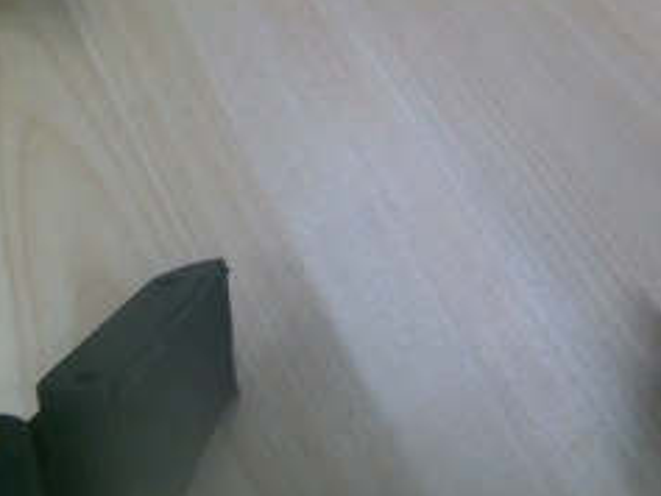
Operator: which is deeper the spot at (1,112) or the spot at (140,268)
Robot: The spot at (1,112)
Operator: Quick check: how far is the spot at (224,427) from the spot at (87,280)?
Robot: 0.041 meters
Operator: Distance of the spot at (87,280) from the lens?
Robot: 0.121 meters
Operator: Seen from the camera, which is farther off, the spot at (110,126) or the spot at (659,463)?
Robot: The spot at (110,126)
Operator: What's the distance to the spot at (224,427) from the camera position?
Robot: 0.105 meters
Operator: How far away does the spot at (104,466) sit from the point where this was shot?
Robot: 0.064 meters
